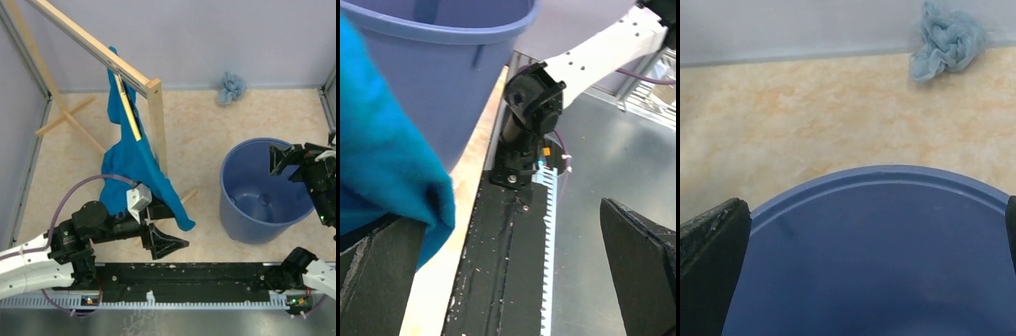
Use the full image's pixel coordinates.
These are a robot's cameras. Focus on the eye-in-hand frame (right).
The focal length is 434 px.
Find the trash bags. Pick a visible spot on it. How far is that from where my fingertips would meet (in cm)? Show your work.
Where the fingertips would meet: at (876, 205), depth ≈ 14.9 cm
Trash bags: at (947, 41), depth ≈ 65.1 cm
Ahead = object depth - fingertip depth = 65.1 - 14.9 = 50.2 cm
Right of the fingertips ≈ 9.3 cm
Down from the fingertips ≈ -17.8 cm
Total distance = √(ahead² + right² + down²) = √(50.2² + 9.3² + (-17.8)²) = 54.1 cm
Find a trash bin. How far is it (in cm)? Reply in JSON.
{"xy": [879, 172], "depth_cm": 27.2}
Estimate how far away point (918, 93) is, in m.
0.695
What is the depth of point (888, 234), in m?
0.308
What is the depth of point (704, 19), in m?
0.810
